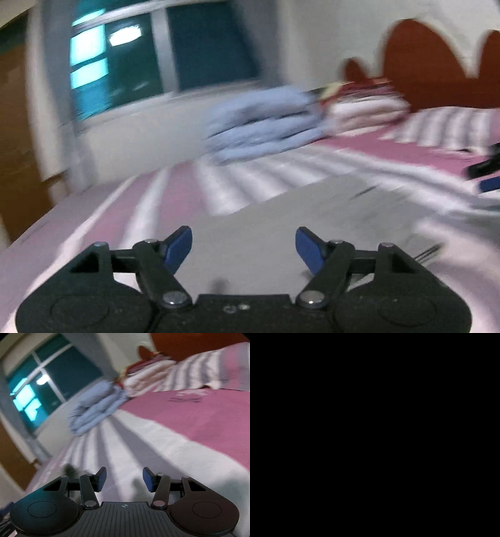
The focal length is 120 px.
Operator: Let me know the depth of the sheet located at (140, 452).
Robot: It's 26 centimeters away.
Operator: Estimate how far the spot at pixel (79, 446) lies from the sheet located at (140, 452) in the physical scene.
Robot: I get 51 centimeters.
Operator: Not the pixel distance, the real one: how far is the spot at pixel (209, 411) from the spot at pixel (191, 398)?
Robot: It's about 13 centimeters.
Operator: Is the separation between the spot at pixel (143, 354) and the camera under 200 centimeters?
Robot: Yep.
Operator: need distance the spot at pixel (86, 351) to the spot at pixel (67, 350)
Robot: 42 centimeters
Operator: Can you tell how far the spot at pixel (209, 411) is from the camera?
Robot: Roughly 22 centimeters from the viewpoint.
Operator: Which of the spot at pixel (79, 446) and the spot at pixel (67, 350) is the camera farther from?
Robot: I think the spot at pixel (67, 350).
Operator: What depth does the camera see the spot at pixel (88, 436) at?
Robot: About 72 centimeters.
